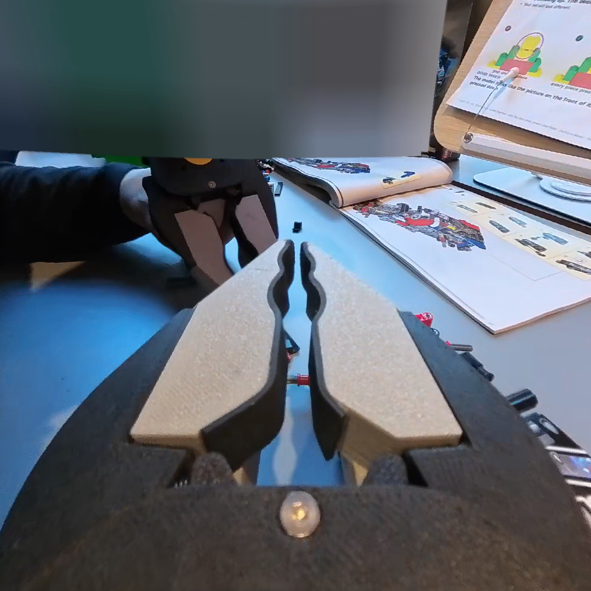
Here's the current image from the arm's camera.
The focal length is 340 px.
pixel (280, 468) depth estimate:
7.2 in
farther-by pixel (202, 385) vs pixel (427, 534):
1.0 in
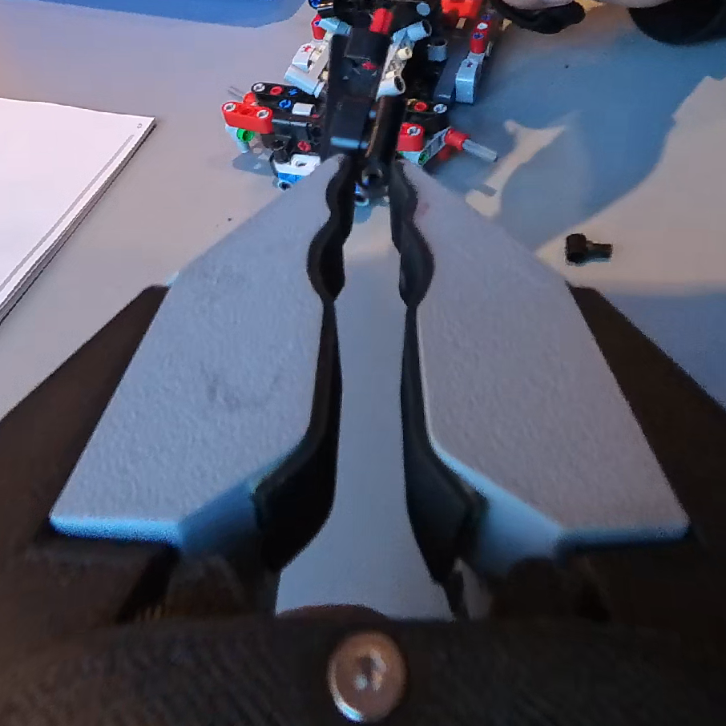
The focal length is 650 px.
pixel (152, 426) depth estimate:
3.1 in
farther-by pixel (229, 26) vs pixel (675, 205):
3.9 in
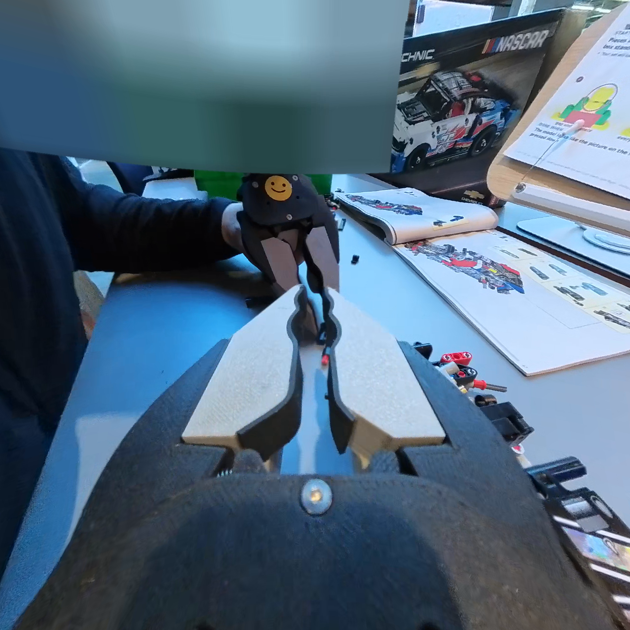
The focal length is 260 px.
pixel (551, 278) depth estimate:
12.8 in
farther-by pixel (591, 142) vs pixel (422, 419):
10.2 in
